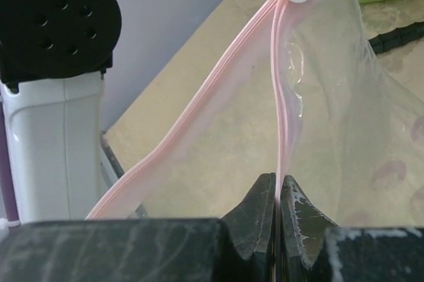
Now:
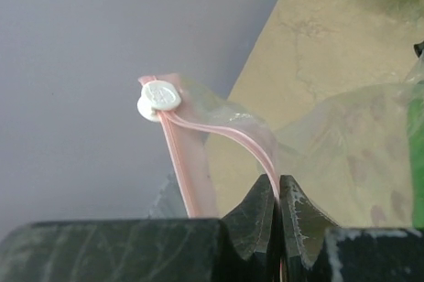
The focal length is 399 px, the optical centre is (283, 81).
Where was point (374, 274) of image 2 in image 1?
on the gripper
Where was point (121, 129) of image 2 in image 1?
hidden
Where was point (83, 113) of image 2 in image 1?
hidden
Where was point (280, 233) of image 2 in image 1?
on the gripper
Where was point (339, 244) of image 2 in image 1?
on the gripper
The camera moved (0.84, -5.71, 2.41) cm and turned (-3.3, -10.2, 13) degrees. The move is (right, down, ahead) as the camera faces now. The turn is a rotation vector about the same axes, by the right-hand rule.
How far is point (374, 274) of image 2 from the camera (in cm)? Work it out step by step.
Match in image 1: it moves with the camera, so can't triangulate
Depth: about 3.2 cm
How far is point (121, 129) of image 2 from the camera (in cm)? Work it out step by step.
Match in image 1: hidden, so can't triangulate
Depth: about 56.7 cm
